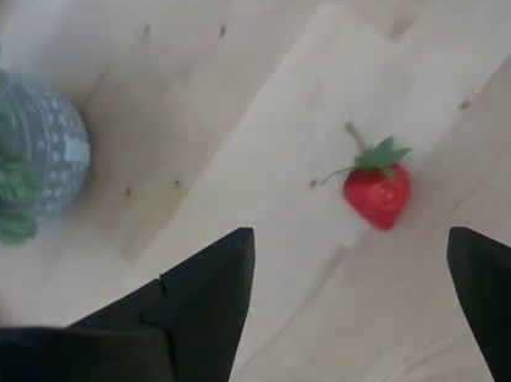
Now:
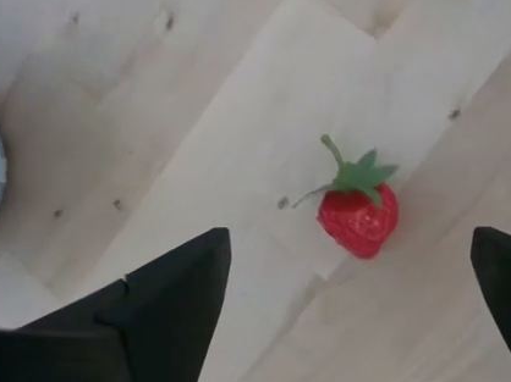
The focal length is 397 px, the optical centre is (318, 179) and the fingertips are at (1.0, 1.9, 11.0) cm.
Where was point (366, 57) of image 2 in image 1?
[386, 58]
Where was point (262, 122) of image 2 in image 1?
[297, 113]
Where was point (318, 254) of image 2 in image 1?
[342, 226]
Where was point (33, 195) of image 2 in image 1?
[111, 174]
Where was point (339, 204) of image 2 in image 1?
[360, 181]
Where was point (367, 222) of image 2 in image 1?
[383, 196]
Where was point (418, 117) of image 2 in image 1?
[431, 108]
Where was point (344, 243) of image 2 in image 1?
[364, 215]
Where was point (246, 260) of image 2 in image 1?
[282, 233]
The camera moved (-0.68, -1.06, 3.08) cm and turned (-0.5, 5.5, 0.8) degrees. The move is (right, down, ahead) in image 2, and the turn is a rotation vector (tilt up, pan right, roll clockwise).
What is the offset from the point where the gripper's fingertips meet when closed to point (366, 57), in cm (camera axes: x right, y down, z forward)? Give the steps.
Same point in image 1: (386, 58)
Lens distortion: small
Without the rotation = (386, 58) rotated by (0.5, -5.5, -0.8) degrees = (346, 55)
Parallax in x = 346 − 366 = -20 px
Pixels from centre = 346 − 318 = 28 px
Depth = (focal length × move right − pixels from centre × move ahead) / parallax = (397 × (-0.68) − 28 × 3.08) / (-20) = (-269.96 − 86.24) / (-20) = -356.2 / (-20) = 17.8 cm
Right of the camera = (x − centre x) × depth / focal length = (366 − 318) × 17.8 / 397 = 2.2 cm
Down from the camera = (y − centre y) × depth / focal length = (57 − 179) × 17.8 / 397 = -5.5 cm
Offset = (right, down, depth) − fingertips = (2.2, -5.5, 17.8) − (1.0, 1.9, 11.0) = (1.2, -7.4, 6.8) cm
Between the fingers? no
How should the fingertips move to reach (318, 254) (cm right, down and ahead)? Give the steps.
Same point in image 1: (342, 226)
Lens distortion: small
Without the rotation = (342, 226) rotated by (0.5, -5.5, -0.8) degrees = (304, 222)
Parallax in y = 222 − 254 = -32 px
Pixels from centre = 222 − 179 = 43 px
Depth = (focal length × move down − pixels from centre × move ahead) / parallax = (397 × (-1.06) − 43 × 3.08) / (-32) = (-420.82 − 132.44) / (-32) = -553.26 / (-32) = 17.3 cm
Right of the camera = (x − centre x) × depth / focal length = (318 − 318) × 17.3 / 397 = 0.0 cm
Down from the camera = (y − centre y) × depth / focal length = (254 − 179) × 17.3 / 397 = 3.3 cm
Offset = (right, down, depth) − fingertips = (0.0, 3.3, 17.3) − (1.0, 1.9, 11.0) = (-1.0, 1.4, 6.3) cm
Between the fingers? no
